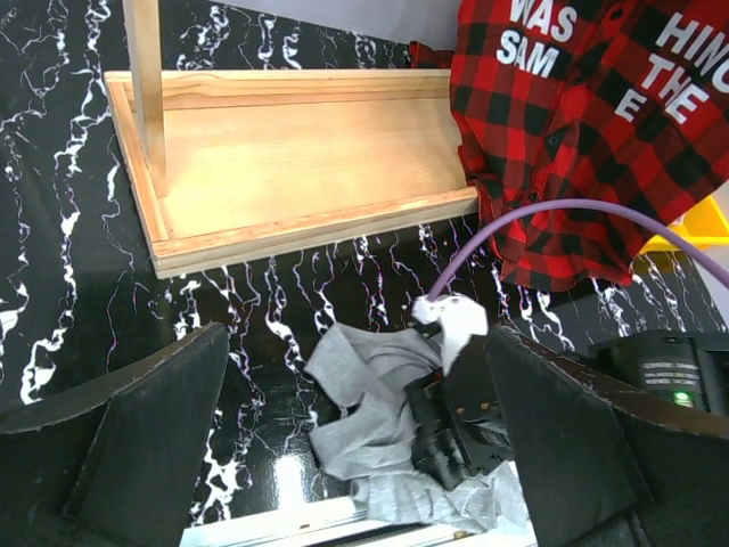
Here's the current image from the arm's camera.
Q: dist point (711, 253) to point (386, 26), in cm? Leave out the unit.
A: 71.9
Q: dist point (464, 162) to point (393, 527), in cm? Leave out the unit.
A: 50.7
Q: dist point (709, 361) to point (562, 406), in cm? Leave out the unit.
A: 22.1
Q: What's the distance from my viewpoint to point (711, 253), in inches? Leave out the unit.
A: 31.9
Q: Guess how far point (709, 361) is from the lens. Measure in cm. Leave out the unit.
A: 25.3
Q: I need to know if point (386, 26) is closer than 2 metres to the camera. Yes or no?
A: yes
